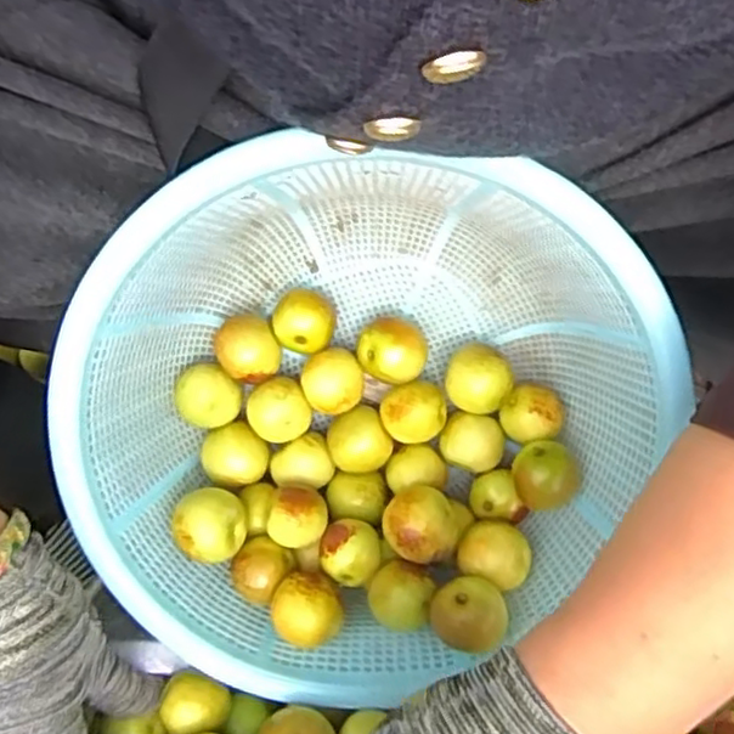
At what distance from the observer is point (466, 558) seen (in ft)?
1.272

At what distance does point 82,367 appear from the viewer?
335 mm

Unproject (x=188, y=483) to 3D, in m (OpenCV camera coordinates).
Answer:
(-0.095, 0.062, 0.417)

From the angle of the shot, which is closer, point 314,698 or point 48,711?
point 48,711

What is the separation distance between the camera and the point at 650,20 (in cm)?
19.5

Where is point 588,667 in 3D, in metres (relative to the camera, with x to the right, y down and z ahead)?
(0.072, 0.097, 0.252)

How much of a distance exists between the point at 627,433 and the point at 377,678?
16.9cm

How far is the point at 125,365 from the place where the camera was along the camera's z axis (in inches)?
14.51

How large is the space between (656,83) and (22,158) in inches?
9.77

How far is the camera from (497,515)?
40.6 centimetres

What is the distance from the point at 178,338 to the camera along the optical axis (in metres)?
0.402

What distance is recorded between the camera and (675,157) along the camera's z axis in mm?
322

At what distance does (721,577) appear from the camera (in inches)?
9.46

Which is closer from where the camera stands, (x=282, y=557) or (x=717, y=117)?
(x=717, y=117)

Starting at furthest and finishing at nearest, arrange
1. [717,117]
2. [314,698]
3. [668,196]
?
[314,698] > [668,196] > [717,117]

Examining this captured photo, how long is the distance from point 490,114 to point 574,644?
0.174 metres

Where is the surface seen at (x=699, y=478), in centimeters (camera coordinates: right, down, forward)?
(11.0, 3.7, 25.9)

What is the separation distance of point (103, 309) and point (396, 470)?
0.558 feet

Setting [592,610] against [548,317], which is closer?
[592,610]

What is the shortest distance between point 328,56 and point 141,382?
22.1 cm

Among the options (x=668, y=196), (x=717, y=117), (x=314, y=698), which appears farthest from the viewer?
(x=314, y=698)

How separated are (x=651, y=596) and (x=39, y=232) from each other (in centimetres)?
28.4

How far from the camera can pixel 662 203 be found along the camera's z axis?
1.134 ft
